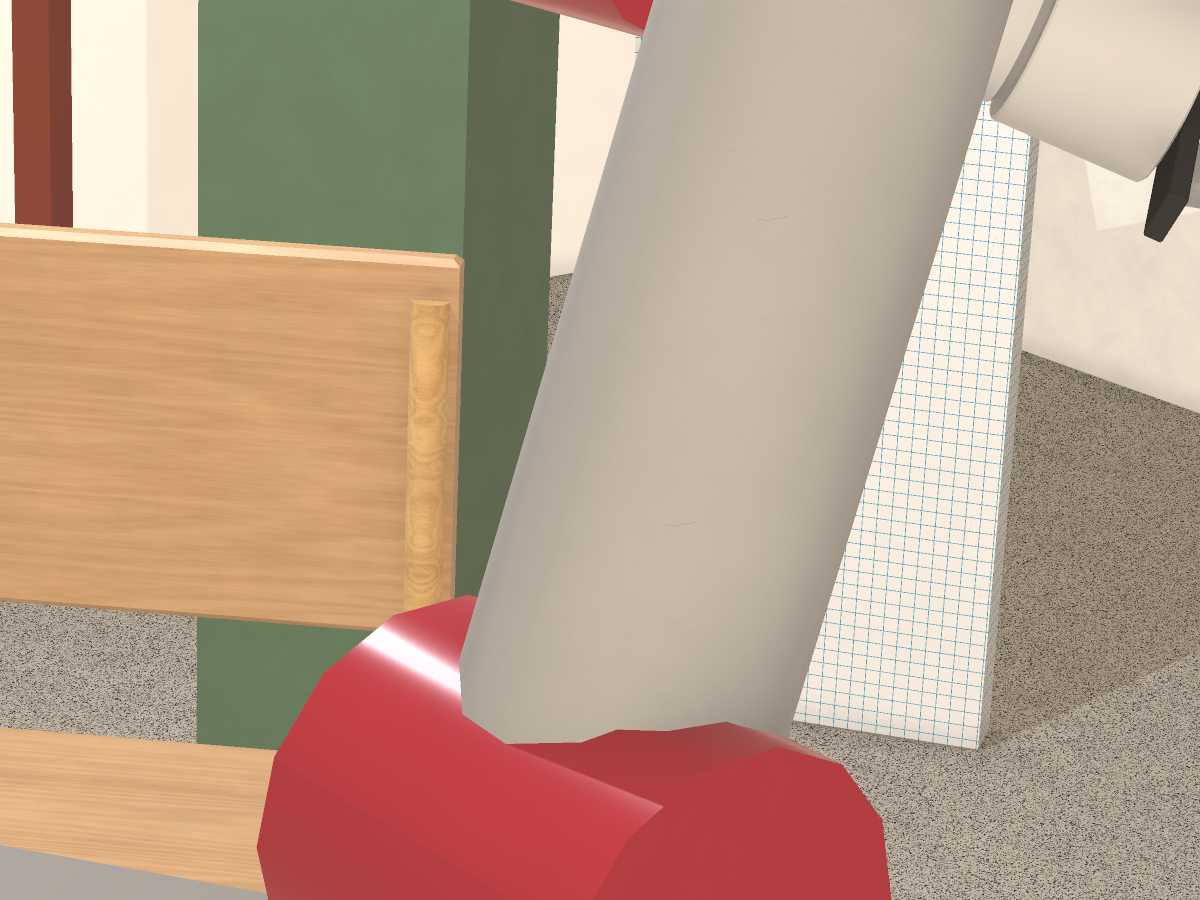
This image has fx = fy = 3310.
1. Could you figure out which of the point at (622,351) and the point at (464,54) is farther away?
point at (464,54)
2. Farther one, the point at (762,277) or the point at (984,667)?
point at (984,667)
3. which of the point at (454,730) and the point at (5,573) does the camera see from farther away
point at (5,573)
